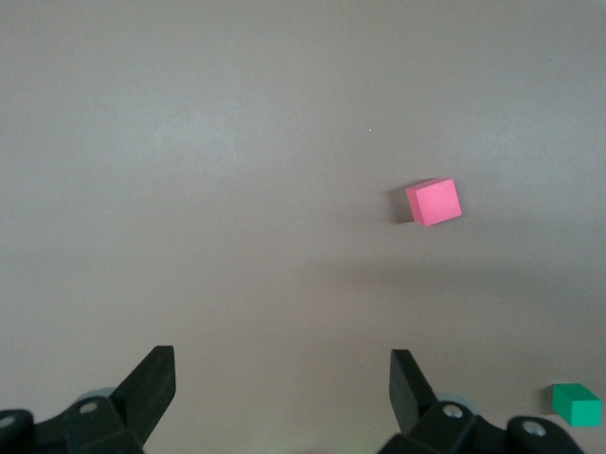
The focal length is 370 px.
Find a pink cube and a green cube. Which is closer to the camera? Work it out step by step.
Pink cube: pixel (432, 199), depth ≈ 56.1 cm
Green cube: pixel (575, 402), depth ≈ 62.6 cm
Depths: 56.1 < 62.6
Closer: pink cube
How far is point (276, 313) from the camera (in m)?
0.659
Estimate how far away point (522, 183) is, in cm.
61.5
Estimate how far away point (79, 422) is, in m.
0.098
